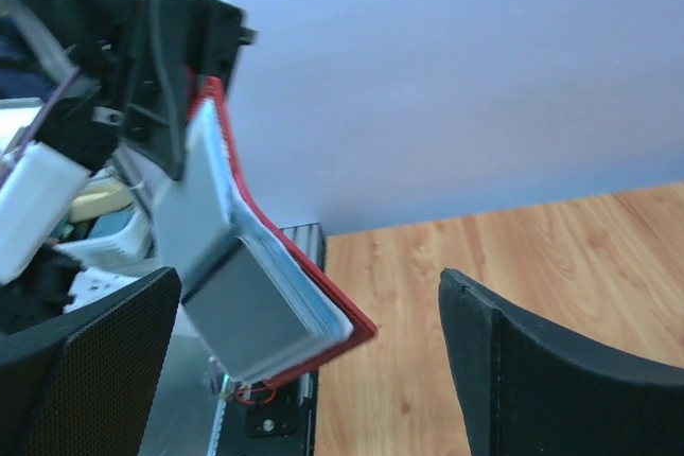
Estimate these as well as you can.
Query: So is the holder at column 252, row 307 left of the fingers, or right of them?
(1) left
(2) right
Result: (1)
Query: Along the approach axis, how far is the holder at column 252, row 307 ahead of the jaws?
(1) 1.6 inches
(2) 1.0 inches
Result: (2)
